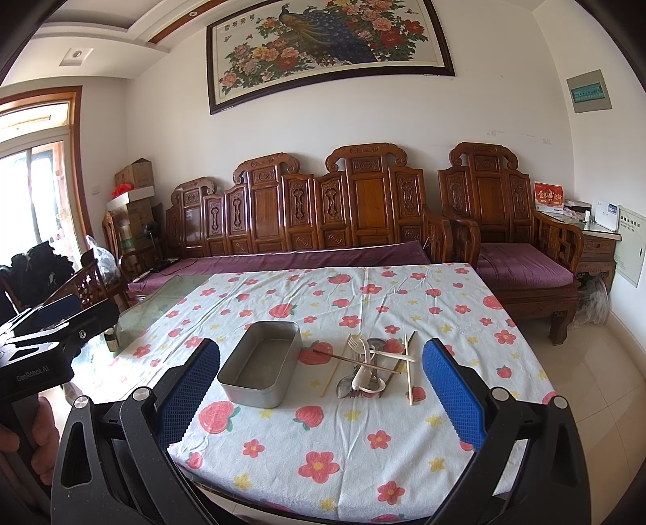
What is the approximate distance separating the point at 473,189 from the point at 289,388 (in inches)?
59.89

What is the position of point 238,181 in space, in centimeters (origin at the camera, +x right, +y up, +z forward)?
(-61.6, 67.1, 167.8)

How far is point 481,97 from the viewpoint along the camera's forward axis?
108.8 cm

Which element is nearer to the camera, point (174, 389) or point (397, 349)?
point (174, 389)

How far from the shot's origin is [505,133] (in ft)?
3.73

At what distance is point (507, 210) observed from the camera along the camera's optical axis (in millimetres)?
1241

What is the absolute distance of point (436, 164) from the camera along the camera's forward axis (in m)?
1.37

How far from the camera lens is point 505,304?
859 mm

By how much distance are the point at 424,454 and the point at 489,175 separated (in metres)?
1.61

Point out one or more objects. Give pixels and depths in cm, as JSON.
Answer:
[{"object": "flowered tablecloth", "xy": [363, 424], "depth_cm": 34.0}, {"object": "empty rectangular metal tin", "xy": [261, 364], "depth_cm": 50.5}]

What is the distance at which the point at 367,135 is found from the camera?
1407 mm

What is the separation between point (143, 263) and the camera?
1.65 m

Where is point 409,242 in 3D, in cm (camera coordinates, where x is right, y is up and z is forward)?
(53.0, 18.0, 143.6)

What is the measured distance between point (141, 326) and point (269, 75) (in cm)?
173.7

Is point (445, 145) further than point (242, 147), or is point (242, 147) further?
point (242, 147)

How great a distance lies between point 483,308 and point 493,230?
3.428 feet

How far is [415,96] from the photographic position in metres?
1.22

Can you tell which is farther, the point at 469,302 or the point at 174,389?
the point at 469,302
